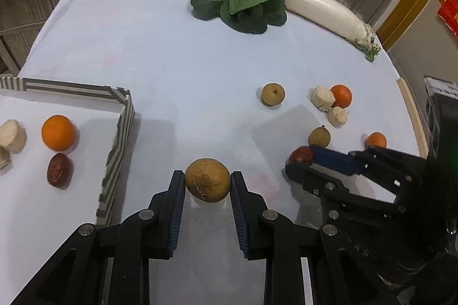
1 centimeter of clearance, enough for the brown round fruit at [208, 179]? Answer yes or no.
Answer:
no
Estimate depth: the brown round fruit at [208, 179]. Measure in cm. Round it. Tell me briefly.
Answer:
Approximately 11 centimeters.
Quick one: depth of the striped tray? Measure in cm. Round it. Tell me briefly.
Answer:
Somewhere near 15 centimeters.
